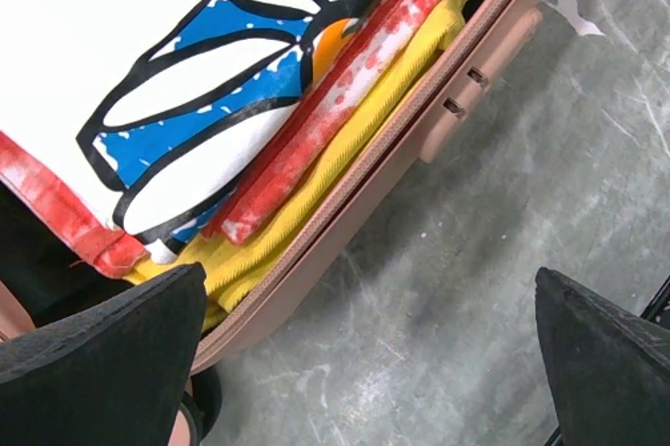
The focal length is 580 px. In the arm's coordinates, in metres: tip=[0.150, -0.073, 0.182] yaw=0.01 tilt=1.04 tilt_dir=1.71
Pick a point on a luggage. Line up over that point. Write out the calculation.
Luggage: at (428, 116)
Where the gripper would land: (444, 286)
Offset right in the image: about 0.004 m
Offset up in the image: about 0.068 m
Image right, in the arm's axes = (cos(yaw), sin(yaw)) = (cos(0.01), sin(0.01)) = (1.000, 0.010)
Image up, in the arm's axes = (-sin(yaw), cos(yaw)) = (-0.010, 1.000)
Move = offset right * image right + offset up * image up = 0.004 * (1.000, 0.010) + 0.068 * (-0.010, 1.000) = (0.003, 0.068) m
Goal = tip + move = (0.150, -0.073) + (0.003, 0.068) = (0.153, -0.005) m
Length of the move = sqrt(0.003^2 + 0.068^2) = 0.068 m
Lined up already (within 0.02 m)? 0.068 >= 0.02, so no
